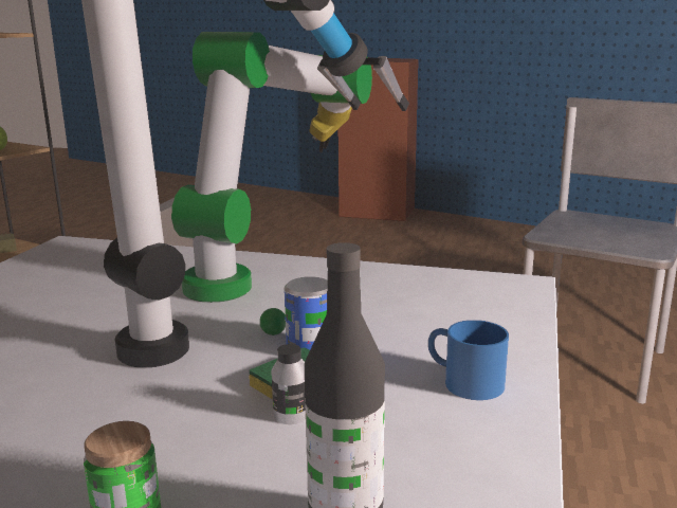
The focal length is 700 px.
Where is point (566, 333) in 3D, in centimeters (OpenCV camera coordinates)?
(84.1, 29.5, 255.8)

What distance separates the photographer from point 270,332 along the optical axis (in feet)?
3.714

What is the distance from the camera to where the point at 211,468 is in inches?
32.10

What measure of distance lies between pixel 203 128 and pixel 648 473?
1.400m

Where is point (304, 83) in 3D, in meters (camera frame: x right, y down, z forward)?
(-0.068, -0.338, 1.388)

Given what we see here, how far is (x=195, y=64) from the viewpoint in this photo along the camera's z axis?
127.5cm

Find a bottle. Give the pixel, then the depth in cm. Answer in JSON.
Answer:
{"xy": [344, 396], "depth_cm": 62.5}

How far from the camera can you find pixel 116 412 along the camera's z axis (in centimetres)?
93.4

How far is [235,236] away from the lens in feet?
4.174

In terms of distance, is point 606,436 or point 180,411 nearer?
point 180,411

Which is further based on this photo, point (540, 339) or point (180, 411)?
point (540, 339)

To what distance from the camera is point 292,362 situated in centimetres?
88.0

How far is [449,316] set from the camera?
1208 millimetres

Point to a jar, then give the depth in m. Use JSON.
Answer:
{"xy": [122, 467], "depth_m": 0.684}

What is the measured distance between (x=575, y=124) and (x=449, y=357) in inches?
64.43

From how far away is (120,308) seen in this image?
1.262 m

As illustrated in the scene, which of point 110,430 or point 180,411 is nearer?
point 110,430

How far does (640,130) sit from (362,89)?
1212mm

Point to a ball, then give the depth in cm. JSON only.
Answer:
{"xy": [273, 321], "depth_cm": 112.4}

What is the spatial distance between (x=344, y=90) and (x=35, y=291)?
27.53 inches

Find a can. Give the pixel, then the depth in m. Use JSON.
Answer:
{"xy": [305, 309], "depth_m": 1.034}
